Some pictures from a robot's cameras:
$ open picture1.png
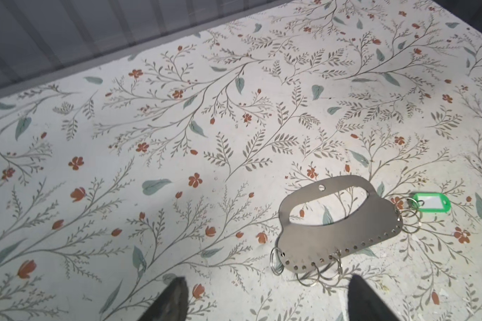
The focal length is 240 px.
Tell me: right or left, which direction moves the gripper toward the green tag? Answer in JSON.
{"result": "right"}
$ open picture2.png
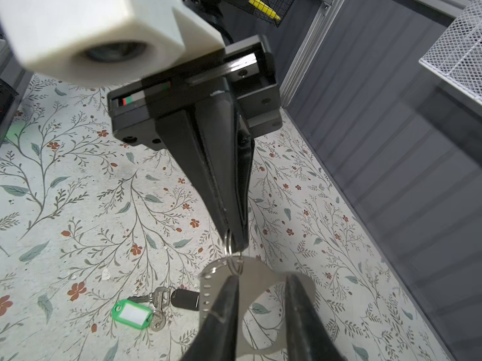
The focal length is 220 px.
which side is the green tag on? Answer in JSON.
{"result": "left"}
